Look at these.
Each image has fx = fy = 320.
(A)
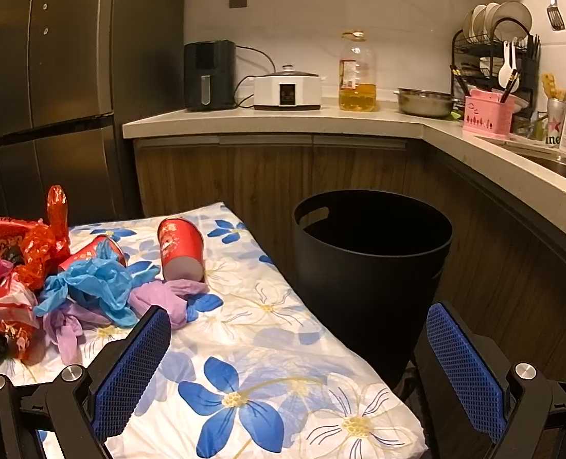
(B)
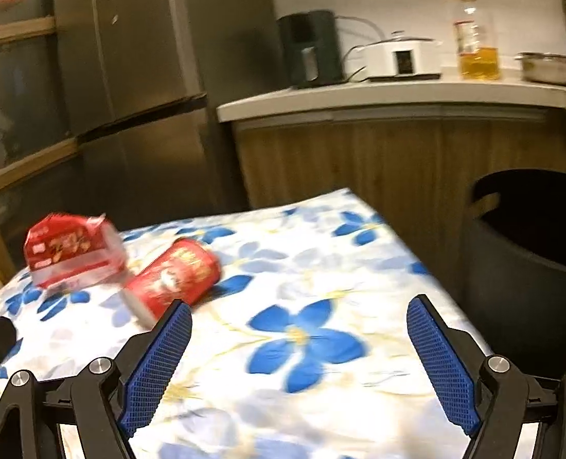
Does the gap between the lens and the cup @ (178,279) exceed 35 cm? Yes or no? No.
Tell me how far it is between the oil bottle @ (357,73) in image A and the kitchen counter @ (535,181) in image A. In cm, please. My estimate is 95.2 cm.
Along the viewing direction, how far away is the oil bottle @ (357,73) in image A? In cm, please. Close to 110.9 cm.
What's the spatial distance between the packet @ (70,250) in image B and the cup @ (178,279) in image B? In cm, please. Looks like 20.4 cm.
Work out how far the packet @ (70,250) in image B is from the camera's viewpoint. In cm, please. Estimated at 34.5 cm.
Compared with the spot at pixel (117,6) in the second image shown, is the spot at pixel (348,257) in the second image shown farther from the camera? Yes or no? No.
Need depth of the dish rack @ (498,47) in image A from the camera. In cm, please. Depth: 82.6 cm.
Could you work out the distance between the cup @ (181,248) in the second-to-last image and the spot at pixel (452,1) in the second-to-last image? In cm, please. Close to 163.3 cm.
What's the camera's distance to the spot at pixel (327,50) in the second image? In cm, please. Estimated at 100.5 cm.
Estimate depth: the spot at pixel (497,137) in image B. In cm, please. Estimated at 63.4 cm.
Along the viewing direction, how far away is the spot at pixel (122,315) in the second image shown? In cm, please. That's 29.8 cm.
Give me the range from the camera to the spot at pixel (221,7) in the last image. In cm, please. Approximately 84.7 cm.
